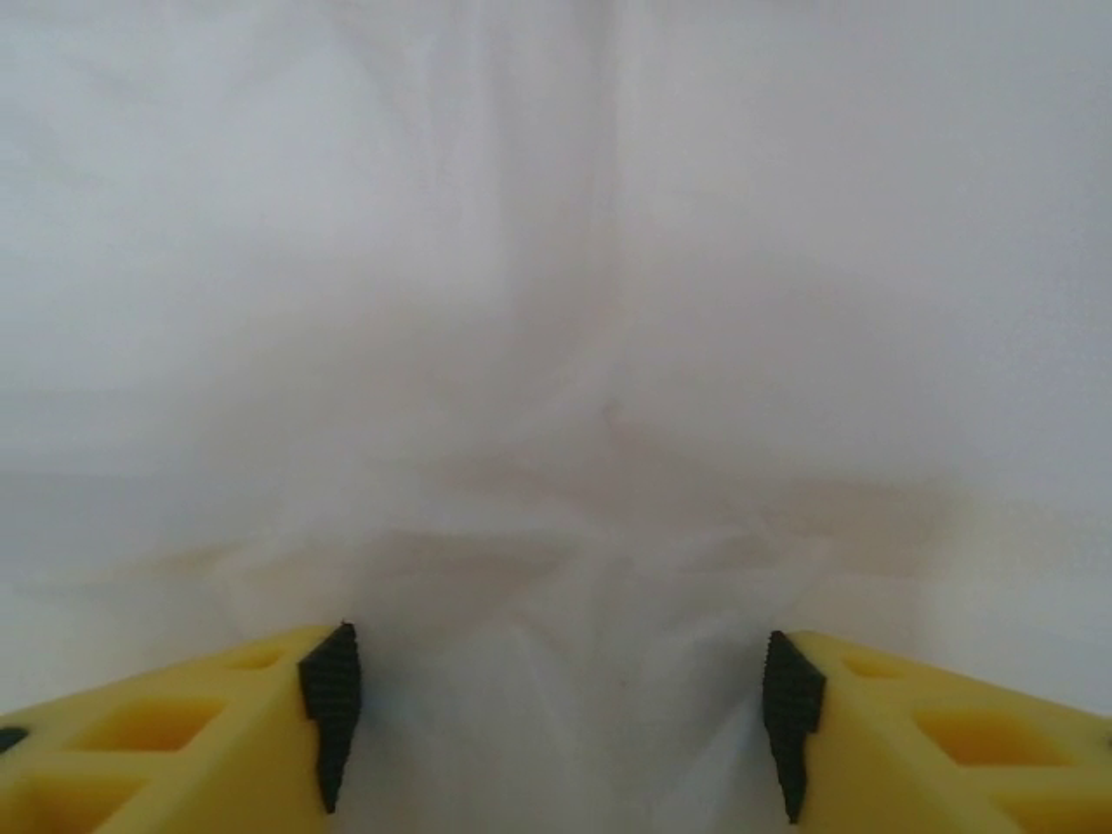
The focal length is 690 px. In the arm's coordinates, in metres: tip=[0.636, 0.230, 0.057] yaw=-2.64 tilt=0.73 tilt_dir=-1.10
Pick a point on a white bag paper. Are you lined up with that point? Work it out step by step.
White bag paper: pixel (574, 346)
Spot straight below the gripper: (562, 661)
Offset right in the image ≈ 0.001 m
Offset up in the image ≈ 0.042 m
Image right, in the arm's axes = (cos(yaw), sin(yaw)) = (cos(-2.64), sin(-2.64)) = (-0.877, -0.481)
Image up, in the arm's axes = (-sin(yaw), cos(yaw)) = (0.481, -0.877)
Move = offset right · image right + offset up · image up = 0.001 · (-0.877, -0.481) + 0.042 · (0.481, -0.877) = (0.019, -0.037) m
New position = tip + move = (0.636, 0.230) + (0.019, -0.037) = (0.655, 0.193) m
Length of the move = √(0.019² + (-0.037)²) = 0.042 m
Lined up (within 0.02 m)? 0.042 ≥ 0.02, so no
